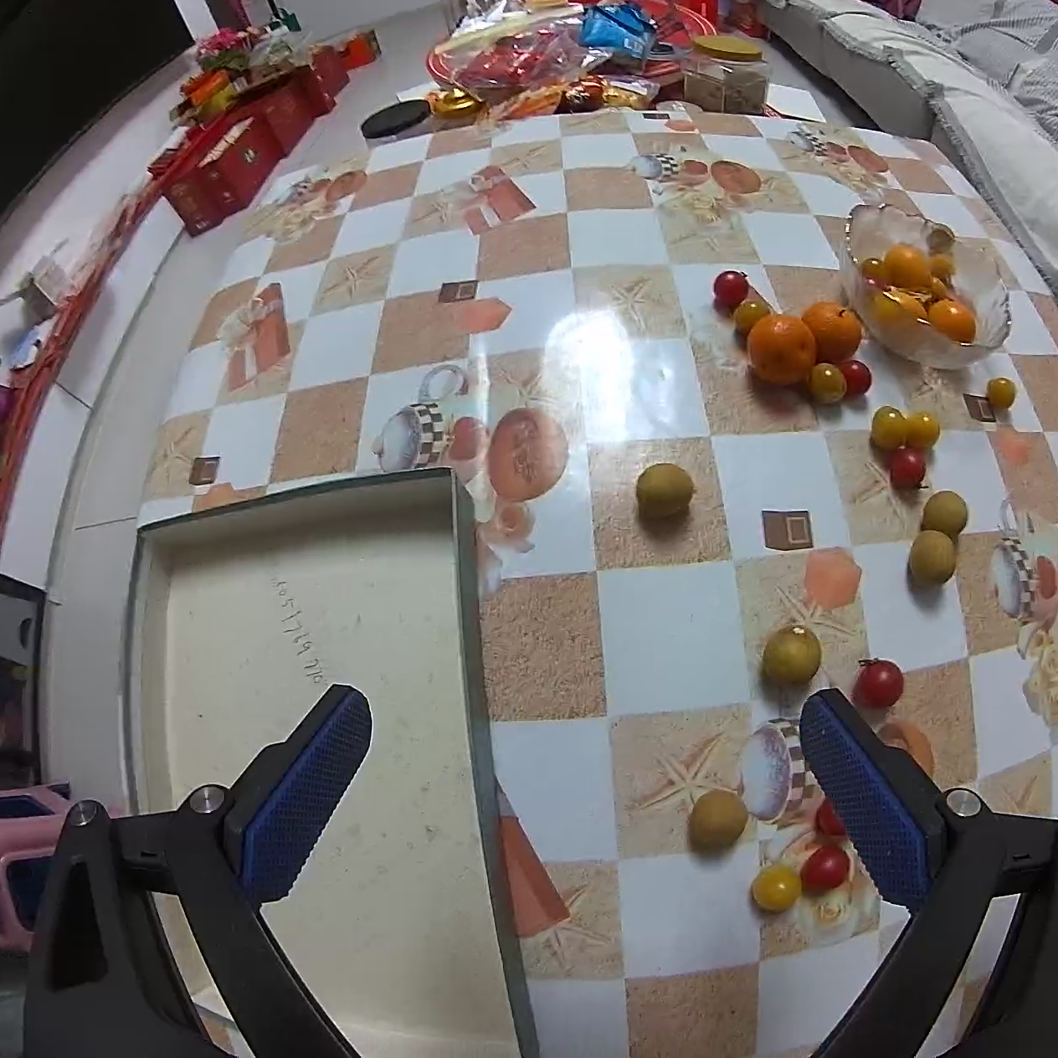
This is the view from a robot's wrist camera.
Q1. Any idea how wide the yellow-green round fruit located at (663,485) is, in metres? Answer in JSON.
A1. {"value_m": 0.026}

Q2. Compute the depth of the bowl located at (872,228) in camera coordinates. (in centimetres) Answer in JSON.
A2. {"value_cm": 25.8}

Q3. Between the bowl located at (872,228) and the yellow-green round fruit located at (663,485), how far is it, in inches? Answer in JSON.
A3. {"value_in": 9.6}

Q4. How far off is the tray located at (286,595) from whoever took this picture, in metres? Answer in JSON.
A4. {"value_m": 0.236}

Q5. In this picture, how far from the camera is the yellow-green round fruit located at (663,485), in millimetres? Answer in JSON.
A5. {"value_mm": 225}

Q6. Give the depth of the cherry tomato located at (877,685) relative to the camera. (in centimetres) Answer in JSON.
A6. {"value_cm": 19.4}

